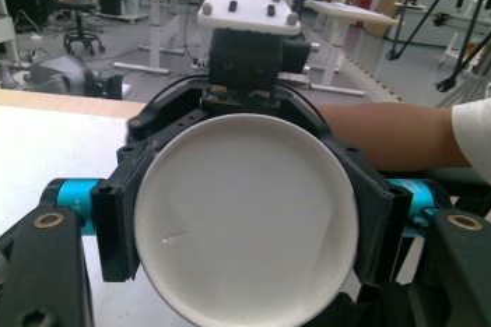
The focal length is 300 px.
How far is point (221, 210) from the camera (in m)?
0.085
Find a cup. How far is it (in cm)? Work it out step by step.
Pixel: (245, 222)
Opposite edges: (136, 220), (357, 220)
Size in the image = 357 - 136 = 221 px
Actual size ≈ 6.0 cm
Depth = focal length · actual size / size in the image = 300 · 6.0 / 221 = 8.1 cm
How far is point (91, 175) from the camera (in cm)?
37.6
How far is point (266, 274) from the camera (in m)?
0.081
